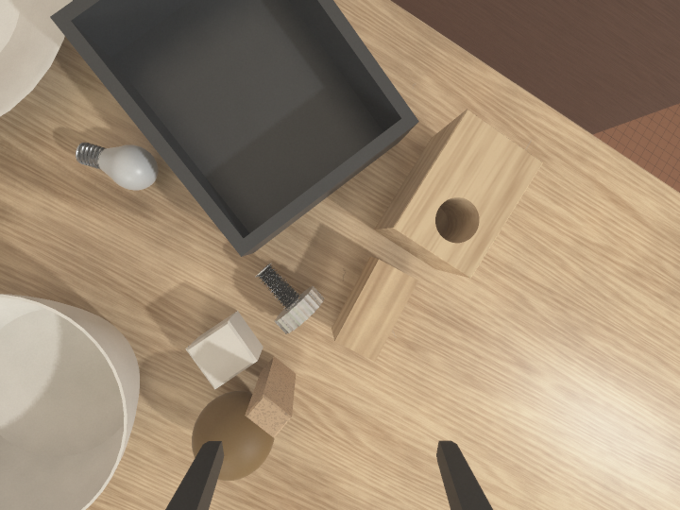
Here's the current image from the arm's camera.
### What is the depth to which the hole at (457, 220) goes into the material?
1.5 inches

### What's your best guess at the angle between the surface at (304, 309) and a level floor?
18 degrees

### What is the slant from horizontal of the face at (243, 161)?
0 degrees

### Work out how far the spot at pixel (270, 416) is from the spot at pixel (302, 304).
2.1 inches

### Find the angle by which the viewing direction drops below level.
84 degrees

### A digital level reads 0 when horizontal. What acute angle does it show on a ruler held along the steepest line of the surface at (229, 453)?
8 degrees

